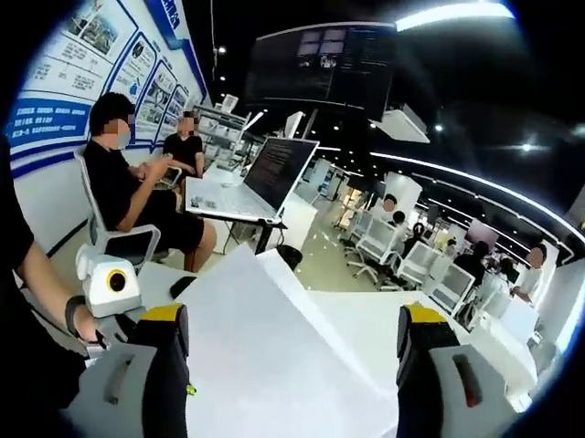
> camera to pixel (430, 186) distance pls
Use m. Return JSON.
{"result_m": 4.6}
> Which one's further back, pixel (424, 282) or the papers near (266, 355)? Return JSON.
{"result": "pixel (424, 282)"}
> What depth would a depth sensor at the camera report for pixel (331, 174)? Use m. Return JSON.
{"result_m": 4.9}
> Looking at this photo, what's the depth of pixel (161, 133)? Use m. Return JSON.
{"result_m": 2.5}
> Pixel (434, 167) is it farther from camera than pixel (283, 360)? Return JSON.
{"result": true}
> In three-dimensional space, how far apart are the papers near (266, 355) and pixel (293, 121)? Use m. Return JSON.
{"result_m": 3.5}
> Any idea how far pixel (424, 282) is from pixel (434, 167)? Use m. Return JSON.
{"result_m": 2.9}
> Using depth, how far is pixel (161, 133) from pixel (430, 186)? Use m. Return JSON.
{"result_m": 6.8}
